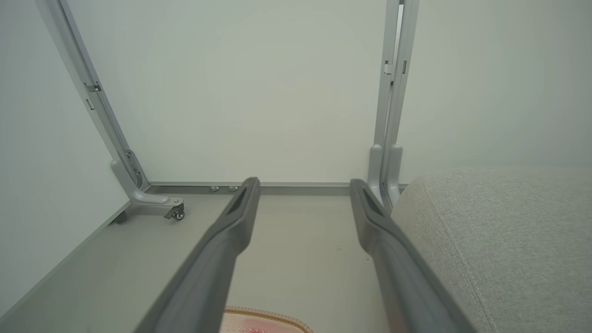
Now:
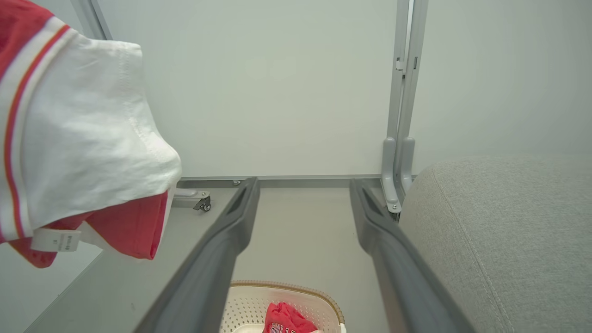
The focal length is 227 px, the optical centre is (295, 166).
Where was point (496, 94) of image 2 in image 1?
[485, 102]
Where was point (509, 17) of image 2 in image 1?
[502, 22]
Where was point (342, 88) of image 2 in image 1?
[327, 91]
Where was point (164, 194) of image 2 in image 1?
moved
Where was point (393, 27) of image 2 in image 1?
[382, 28]
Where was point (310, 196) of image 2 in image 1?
[293, 205]
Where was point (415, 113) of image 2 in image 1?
[403, 119]
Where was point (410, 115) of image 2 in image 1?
[397, 122]
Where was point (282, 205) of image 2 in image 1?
[263, 214]
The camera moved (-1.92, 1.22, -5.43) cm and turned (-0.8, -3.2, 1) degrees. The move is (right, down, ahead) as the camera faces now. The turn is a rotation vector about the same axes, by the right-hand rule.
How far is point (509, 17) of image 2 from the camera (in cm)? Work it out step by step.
Same point in image 1: (502, 22)
Lens distortion: too large to triangulate
Depth ≈ 57.1 cm
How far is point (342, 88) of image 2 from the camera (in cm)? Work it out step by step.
Same point in image 1: (327, 91)
Lens distortion: small
With the camera's turn undone = (327, 91) rotated by (0.8, 3.2, -1) degrees = (339, 86)
Disparity in x = 339 − 342 = -3 px, too small to triangulate
Depth ≈ 74.7 cm
